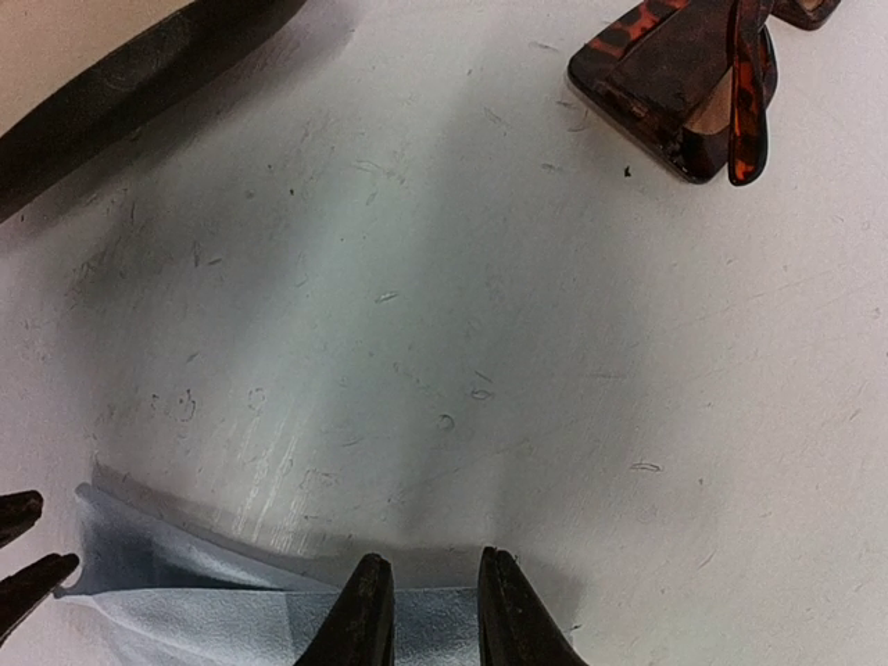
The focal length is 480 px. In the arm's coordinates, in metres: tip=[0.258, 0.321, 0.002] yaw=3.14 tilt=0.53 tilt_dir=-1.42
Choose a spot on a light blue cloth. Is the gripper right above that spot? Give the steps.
Light blue cloth: at (181, 600)
Going straight down, the gripper lands at: (440, 557)
Offset right in the image: about -0.064 m
Offset up in the image: about -0.014 m
Image right, in the arm's axes = (cos(yaw), sin(yaw)) = (cos(3.14), sin(3.14)) = (-1.000, 0.002)
Image up, in the arm's axes = (-sin(yaw), cos(yaw)) = (-0.002, -1.000)
Move = offset right * image right + offset up * image up = -0.064 * (-1.000, 0.002) + (-0.014) * (-0.002, -1.000) = (0.064, 0.014) m
Goal = tip + move = (0.258, 0.321) + (0.064, 0.014) = (0.322, 0.335) m
Length of the move = sqrt(0.064^2 + 0.014^2) = 0.066 m
Lined up (within 0.02 m)? 0.066 >= 0.02, so no
